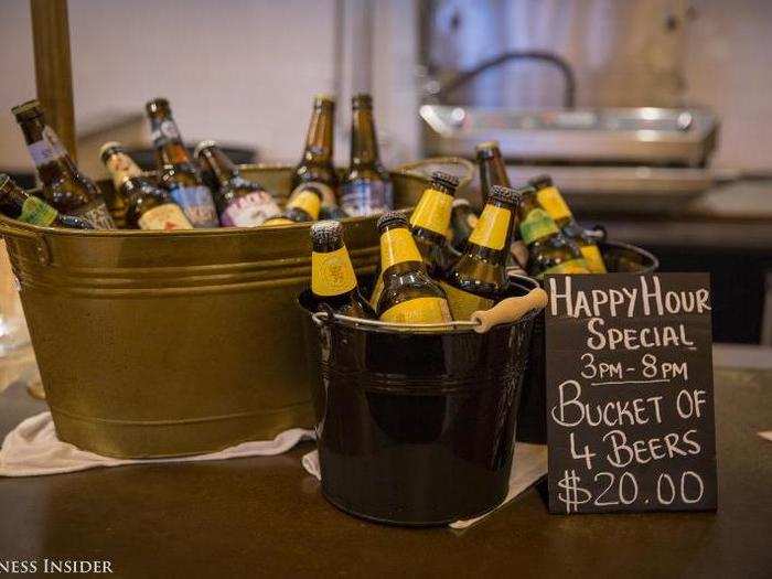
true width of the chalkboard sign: 15.0 centimeters
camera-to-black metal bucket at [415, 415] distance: 108.6 centimeters
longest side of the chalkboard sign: 21.4 centimeters
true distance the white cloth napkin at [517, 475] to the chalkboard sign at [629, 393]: 13.8 centimeters
